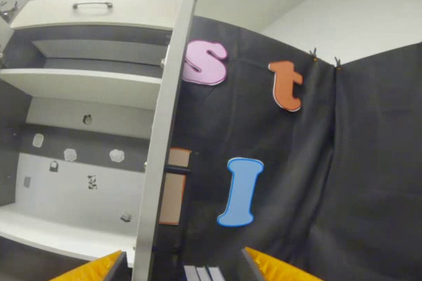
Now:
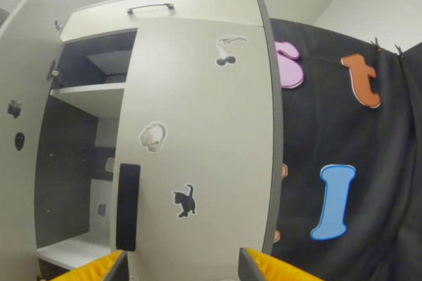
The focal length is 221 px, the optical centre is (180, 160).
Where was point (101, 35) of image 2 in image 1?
[49, 24]
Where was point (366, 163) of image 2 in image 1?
[276, 160]
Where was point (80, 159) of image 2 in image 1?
[11, 133]
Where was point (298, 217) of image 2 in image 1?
[204, 202]
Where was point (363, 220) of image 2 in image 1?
[270, 212]
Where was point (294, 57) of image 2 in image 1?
[221, 57]
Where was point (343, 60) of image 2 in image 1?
[270, 64]
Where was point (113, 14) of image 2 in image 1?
[62, 6]
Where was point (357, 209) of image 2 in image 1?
[264, 201]
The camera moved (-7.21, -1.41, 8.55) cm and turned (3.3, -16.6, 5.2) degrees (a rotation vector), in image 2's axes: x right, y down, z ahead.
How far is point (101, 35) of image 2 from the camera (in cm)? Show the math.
Match in image 1: (49, 24)
Lens distortion: too large to triangulate
Depth ≈ 43.6 cm
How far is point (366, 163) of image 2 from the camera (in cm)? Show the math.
Match in image 1: (276, 160)
Lens distortion: too large to triangulate
Depth ≈ 59.8 cm
